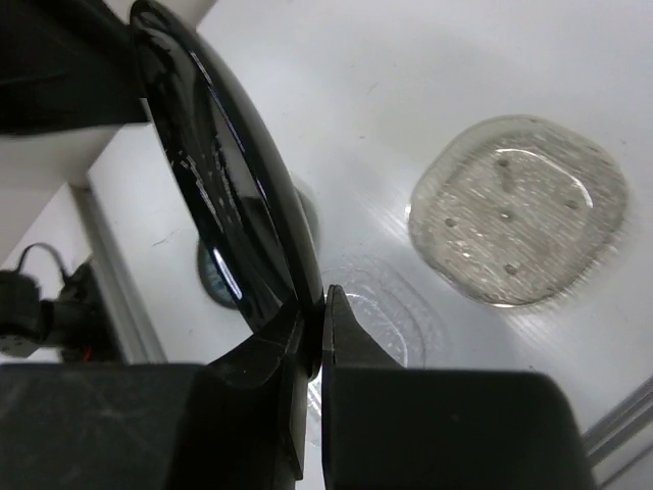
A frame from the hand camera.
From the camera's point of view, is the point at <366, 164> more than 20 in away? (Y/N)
N

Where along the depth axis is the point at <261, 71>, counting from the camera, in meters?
0.521 m

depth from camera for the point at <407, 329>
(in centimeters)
33.2 cm

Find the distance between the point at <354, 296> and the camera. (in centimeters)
36.3 cm

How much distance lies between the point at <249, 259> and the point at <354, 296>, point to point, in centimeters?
20.6 cm

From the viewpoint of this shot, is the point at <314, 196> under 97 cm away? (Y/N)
Y

